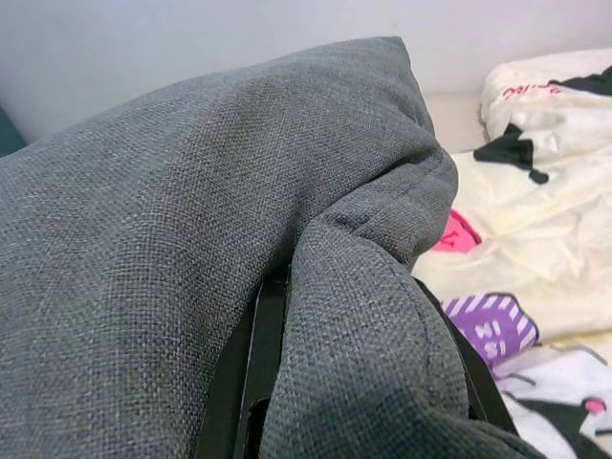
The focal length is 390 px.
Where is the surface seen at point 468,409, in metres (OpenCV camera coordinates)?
(0.026, 0.030, 0.061)

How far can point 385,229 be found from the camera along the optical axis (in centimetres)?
9.5

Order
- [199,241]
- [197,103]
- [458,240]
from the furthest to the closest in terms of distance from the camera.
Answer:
[458,240]
[197,103]
[199,241]

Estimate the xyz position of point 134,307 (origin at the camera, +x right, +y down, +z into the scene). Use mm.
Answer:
(-30, 15, 68)

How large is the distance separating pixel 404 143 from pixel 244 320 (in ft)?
0.264

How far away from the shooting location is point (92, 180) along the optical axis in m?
0.092

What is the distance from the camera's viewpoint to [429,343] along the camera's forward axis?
62mm

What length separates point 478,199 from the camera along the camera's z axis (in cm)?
41.1

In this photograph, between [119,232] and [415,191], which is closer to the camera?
[119,232]

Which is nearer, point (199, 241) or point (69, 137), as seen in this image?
point (199, 241)

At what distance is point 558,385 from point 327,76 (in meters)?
0.227

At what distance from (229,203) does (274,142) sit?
25 millimetres

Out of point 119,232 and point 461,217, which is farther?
point 461,217

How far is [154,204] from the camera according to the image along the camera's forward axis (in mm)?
81

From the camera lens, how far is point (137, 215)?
8.0 centimetres

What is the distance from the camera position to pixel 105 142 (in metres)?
0.102

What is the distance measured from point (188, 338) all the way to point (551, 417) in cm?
23.0

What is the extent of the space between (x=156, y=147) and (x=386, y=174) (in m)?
0.065

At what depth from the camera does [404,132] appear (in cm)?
13.1

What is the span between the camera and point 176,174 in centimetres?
8.6

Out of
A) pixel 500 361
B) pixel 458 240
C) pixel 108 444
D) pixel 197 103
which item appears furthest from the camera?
pixel 458 240

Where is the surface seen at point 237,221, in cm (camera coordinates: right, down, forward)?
(-1.6, 0.0, 8.9)
